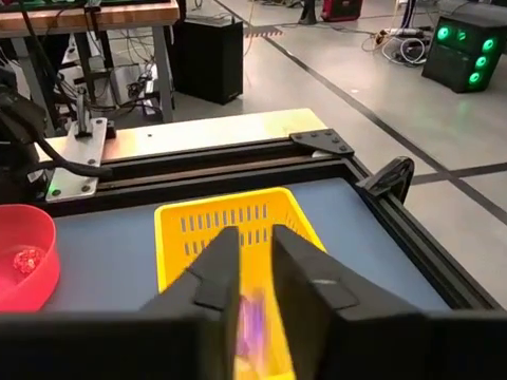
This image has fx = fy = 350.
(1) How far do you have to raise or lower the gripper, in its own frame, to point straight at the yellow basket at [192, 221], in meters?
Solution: You'd move 0.069 m down.
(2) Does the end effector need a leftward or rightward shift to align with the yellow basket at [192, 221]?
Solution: Left, no doubt.
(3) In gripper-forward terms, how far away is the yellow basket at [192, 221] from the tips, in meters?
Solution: Estimated 0.162 m.
